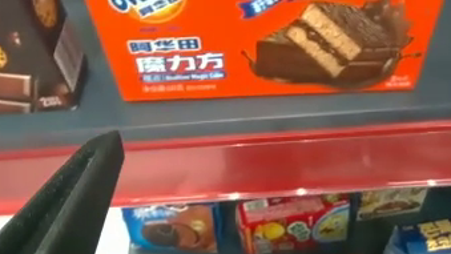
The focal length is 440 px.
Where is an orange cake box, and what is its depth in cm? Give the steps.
Location: (270, 12)
Opposite edges: (92, 15), (437, 15)
Span in the image = 437 - 92 = 345 px
Actual span: about 16.9 cm
Depth = focal length * actual span / span in the image = 440 * 16.9 / 345 = 21.6 cm
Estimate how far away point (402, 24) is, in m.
0.22
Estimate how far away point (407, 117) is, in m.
0.25
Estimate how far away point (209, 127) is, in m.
0.25
